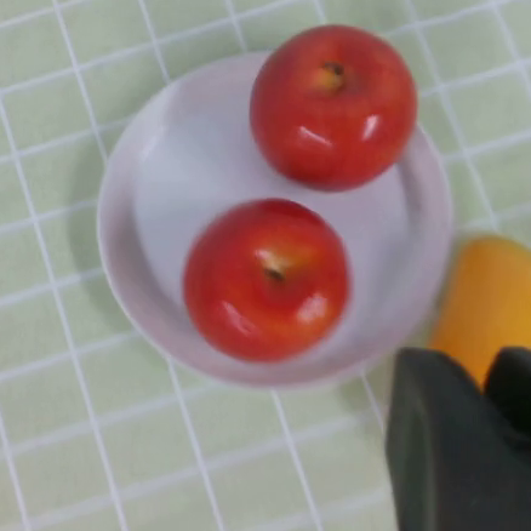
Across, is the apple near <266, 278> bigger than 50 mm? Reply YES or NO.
YES

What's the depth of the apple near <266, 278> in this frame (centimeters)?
33.1 cm

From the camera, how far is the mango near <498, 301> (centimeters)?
33.9 cm

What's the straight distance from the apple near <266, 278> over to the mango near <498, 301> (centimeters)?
10.9 cm

